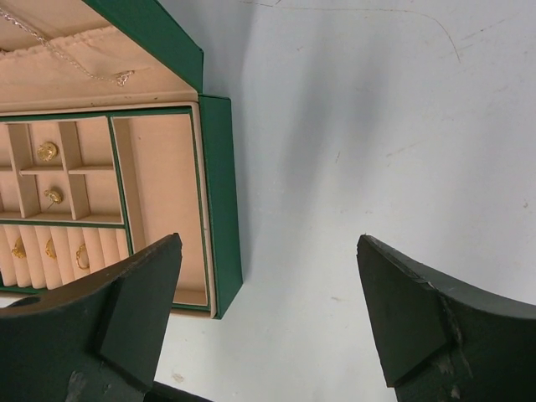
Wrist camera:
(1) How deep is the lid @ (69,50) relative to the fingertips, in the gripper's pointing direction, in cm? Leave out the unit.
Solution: 10.6
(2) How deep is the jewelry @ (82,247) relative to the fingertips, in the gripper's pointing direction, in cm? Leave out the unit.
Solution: 6.3
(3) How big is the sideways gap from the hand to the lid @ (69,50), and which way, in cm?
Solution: 11.6 left
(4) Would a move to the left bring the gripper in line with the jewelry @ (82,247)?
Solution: Yes
